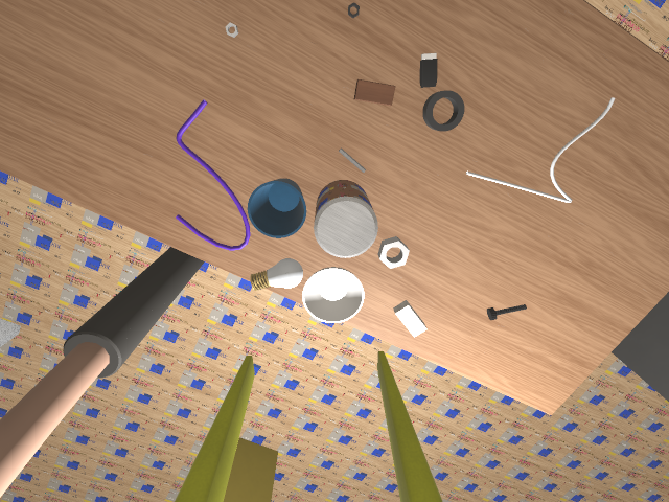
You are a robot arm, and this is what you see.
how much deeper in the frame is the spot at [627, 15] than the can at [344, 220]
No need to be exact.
842 millimetres
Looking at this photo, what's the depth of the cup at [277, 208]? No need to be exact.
515 millimetres
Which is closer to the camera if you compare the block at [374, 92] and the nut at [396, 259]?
the block
